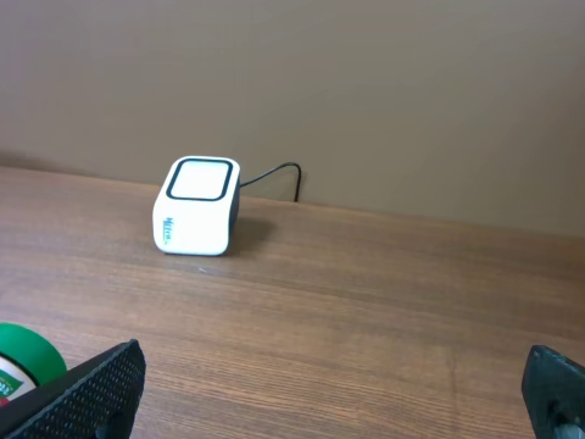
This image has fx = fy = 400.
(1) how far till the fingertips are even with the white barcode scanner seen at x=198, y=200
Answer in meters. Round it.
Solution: 0.37 m
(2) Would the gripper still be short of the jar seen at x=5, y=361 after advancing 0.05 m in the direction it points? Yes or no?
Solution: Yes
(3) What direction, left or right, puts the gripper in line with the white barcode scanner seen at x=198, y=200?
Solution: Left
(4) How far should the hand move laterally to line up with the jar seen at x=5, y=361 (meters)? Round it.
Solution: Left: 0.20 m
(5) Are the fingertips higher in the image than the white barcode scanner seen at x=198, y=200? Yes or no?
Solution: No
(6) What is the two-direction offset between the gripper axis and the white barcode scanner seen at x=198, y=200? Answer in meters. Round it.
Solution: Left: 0.17 m / down: 0.11 m
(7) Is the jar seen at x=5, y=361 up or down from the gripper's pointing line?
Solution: Down
